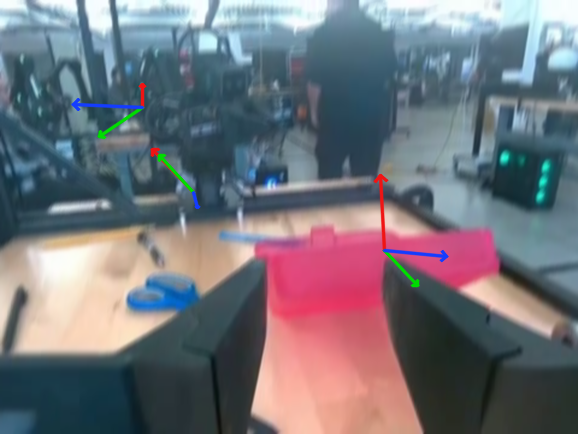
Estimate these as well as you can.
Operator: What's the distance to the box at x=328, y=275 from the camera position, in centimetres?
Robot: approximately 32.0 cm
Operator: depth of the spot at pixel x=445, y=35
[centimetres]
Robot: approximately 465.9 cm
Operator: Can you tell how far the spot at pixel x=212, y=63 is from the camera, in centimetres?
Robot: approximately 61.2 cm
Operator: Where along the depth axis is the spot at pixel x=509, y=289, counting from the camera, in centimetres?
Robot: approximately 45.4 cm
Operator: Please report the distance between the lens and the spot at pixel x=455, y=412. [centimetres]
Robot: approximately 6.9 cm
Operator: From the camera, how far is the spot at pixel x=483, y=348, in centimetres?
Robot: approximately 6.0 cm
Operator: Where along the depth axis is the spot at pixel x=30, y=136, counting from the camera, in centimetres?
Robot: approximately 62.9 cm
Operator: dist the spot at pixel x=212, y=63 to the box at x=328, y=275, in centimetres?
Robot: approximately 44.1 cm
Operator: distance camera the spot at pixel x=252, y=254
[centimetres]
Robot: approximately 57.9 cm
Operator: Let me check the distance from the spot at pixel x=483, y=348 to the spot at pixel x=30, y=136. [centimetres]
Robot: approximately 74.4 cm
